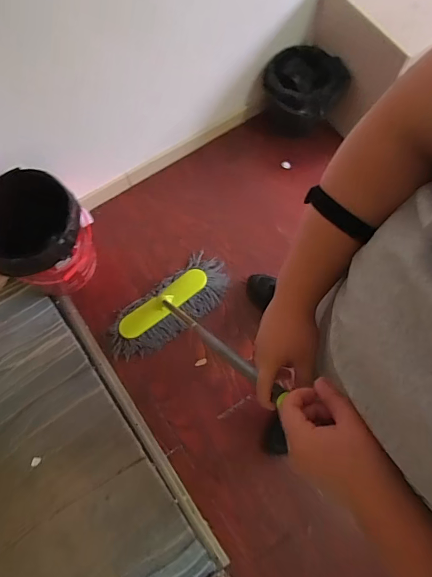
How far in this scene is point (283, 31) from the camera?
156.1 cm

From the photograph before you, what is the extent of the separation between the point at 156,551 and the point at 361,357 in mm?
1222

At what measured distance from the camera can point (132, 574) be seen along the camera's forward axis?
4.067 feet

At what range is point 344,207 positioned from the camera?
424 mm

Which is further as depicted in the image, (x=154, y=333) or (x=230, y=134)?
(x=230, y=134)

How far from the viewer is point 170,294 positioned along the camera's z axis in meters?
1.50

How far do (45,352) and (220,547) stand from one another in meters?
0.90

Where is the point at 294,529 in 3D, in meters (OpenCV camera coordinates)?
(0.230, 0.707, 1.188)

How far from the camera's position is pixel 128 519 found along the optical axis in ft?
4.27

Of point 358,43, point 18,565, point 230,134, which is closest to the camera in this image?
point 18,565

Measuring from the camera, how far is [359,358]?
0.37m

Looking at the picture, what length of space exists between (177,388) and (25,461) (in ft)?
1.85

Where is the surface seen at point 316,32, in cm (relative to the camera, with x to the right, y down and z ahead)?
(39.1, -99.7, 156.5)

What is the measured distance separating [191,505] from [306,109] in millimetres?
1511

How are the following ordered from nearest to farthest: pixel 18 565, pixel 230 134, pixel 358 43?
1. pixel 18 565
2. pixel 358 43
3. pixel 230 134

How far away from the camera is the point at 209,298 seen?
1.53 meters

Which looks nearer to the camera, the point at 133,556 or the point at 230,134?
the point at 133,556

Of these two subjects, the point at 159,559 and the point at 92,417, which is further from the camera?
the point at 92,417

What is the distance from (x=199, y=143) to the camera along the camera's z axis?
180.1 centimetres

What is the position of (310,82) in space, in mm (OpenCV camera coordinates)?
(379, -825, 1610)

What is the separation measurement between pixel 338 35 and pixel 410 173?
1.48m

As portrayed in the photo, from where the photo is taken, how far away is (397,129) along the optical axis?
1.245 ft

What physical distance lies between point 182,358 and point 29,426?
582 millimetres
